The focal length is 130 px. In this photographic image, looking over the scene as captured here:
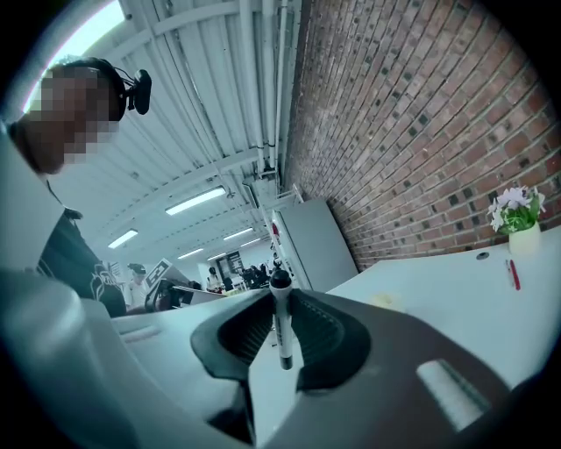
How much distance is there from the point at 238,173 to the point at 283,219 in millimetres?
1825

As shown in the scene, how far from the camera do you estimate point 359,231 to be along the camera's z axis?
40.04 inches

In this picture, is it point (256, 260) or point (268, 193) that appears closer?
point (268, 193)

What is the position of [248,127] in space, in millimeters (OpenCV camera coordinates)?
(-463, -1404, 1658)

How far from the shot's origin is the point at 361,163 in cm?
74.8

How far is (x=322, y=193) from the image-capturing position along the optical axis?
1.410 metres

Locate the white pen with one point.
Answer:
[283,338]

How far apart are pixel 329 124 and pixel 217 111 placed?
136.2cm

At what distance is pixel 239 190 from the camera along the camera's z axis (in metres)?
3.057

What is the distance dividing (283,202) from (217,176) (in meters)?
1.382

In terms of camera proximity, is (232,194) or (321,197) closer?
(321,197)

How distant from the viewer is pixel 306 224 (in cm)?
120.8

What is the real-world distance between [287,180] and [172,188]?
80.92 inches

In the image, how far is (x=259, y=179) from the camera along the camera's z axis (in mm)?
2442

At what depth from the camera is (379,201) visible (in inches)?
28.54

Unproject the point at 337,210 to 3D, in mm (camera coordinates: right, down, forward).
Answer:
(565, -137, 1255)

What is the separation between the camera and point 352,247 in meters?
1.196

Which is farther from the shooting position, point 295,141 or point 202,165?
point 202,165
